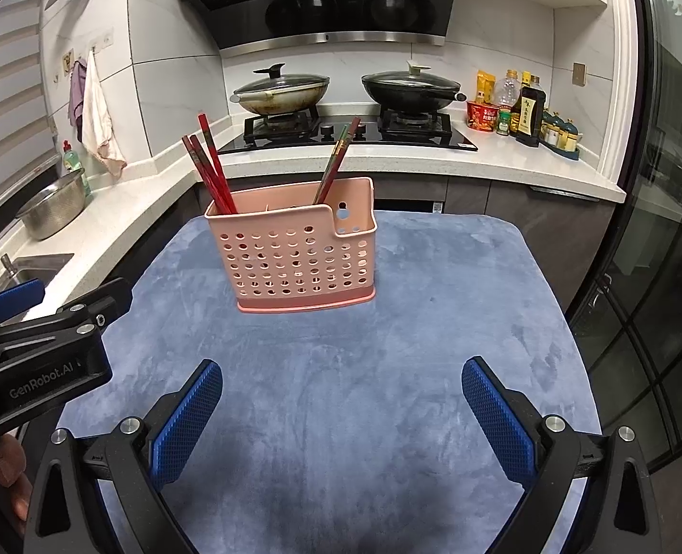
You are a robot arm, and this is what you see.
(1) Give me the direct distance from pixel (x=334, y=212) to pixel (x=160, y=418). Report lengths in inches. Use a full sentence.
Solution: The 3D distance between pixel (x=334, y=212) and pixel (x=160, y=418) comes to 12.7 inches.
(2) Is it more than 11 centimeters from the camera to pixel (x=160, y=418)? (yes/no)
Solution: no
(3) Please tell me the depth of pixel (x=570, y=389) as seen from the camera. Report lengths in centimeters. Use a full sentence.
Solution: Pixel (x=570, y=389) is at a depth of 25.7 centimeters.
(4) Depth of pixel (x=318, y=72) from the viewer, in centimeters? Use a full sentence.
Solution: From the lens, pixel (x=318, y=72) is about 99.8 centimeters away.
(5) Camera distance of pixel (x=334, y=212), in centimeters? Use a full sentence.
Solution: Pixel (x=334, y=212) has a depth from the camera of 36.2 centimeters.
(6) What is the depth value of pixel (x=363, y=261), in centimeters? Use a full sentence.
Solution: The distance from the camera to pixel (x=363, y=261) is 35.2 centimeters.
